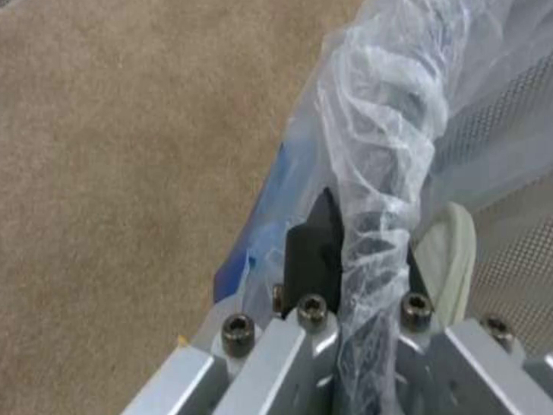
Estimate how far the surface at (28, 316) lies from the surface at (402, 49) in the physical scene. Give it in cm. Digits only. 41
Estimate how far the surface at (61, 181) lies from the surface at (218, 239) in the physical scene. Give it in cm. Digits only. 18
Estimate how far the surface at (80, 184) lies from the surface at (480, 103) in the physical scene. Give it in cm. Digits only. 43
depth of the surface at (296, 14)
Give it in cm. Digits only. 67
